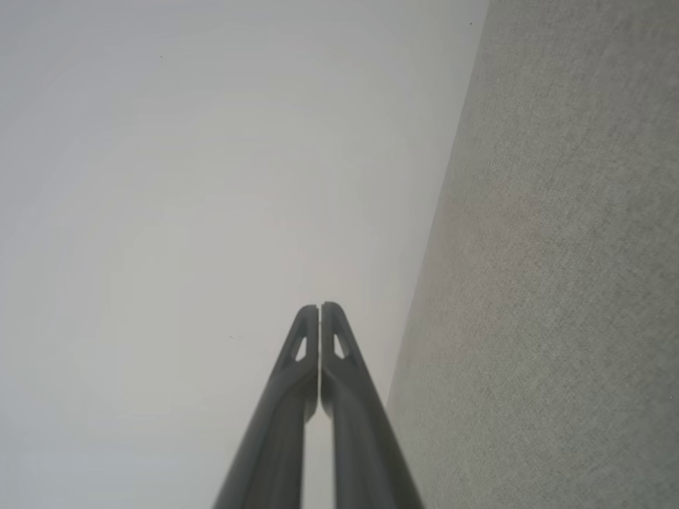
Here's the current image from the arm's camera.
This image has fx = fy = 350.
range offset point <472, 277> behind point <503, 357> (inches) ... 2.1
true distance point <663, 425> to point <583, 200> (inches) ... 4.1
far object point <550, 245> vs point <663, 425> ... point <550, 245>
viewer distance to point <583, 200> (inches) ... 7.1
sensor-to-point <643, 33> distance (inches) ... 5.8
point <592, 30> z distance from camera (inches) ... 6.9
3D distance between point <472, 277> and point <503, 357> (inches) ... 3.0
